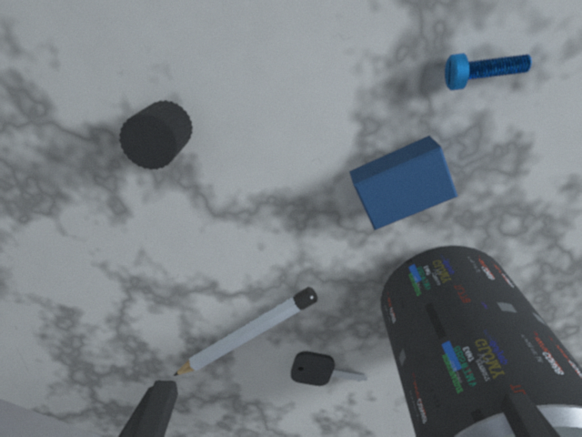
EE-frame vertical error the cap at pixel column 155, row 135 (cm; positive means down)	-6
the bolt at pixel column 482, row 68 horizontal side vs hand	right
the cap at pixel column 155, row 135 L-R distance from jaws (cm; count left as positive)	8
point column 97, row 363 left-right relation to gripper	left
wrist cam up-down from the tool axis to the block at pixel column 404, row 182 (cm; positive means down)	-4
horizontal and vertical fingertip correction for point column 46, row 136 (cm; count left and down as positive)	[14, -5]
